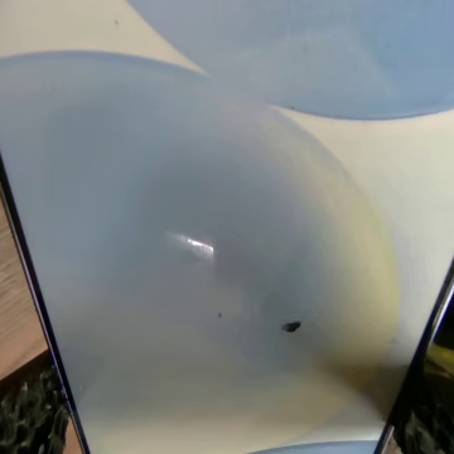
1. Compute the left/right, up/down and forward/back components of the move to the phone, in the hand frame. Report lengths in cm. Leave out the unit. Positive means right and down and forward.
+0.2, -5.6, -1.2
